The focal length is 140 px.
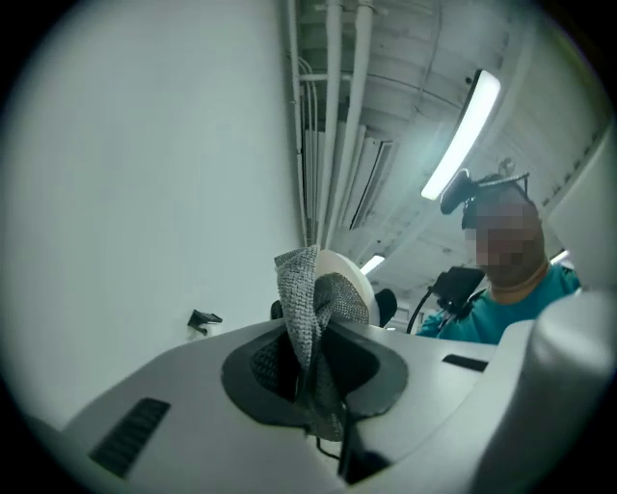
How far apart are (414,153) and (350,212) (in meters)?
0.96

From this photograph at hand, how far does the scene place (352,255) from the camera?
3.02 metres

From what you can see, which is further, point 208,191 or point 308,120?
point 308,120

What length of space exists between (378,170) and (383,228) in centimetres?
110.2

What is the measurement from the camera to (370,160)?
1.14 metres

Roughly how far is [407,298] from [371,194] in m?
3.79

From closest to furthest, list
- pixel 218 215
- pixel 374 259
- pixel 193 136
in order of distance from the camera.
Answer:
pixel 193 136
pixel 218 215
pixel 374 259

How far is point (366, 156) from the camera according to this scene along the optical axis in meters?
1.12

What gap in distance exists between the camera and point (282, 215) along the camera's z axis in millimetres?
1435

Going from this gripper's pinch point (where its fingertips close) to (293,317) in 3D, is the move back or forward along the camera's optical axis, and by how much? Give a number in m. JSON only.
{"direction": "back", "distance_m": 0.029}

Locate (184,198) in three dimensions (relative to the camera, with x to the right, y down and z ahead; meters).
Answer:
(-0.455, -0.181, 0.433)

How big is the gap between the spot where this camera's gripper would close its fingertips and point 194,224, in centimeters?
64.1

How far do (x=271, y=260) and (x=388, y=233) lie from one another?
5.994ft

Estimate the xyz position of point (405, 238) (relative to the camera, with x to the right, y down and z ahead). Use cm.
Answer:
(140.8, -11.6, 185.4)

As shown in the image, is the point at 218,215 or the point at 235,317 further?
the point at 235,317

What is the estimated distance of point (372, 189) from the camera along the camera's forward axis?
1410mm

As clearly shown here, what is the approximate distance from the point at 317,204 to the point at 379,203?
2.644 ft

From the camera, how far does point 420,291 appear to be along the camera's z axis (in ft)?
10.49

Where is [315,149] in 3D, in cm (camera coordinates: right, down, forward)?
(7.7, -87.3, 115.4)

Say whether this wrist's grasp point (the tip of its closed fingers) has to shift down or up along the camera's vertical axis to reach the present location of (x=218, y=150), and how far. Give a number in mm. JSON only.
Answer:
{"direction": "up", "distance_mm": 466}

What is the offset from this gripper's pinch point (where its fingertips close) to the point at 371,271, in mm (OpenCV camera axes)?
(1459, 510, 3015)

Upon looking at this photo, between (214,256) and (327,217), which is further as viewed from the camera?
(327,217)

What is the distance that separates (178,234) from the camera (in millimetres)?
452

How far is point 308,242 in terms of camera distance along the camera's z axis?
2.63 metres

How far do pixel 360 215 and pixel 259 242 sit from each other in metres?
1.26

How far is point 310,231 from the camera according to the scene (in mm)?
2357

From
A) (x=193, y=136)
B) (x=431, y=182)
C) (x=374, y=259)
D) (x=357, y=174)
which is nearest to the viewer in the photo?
(x=193, y=136)
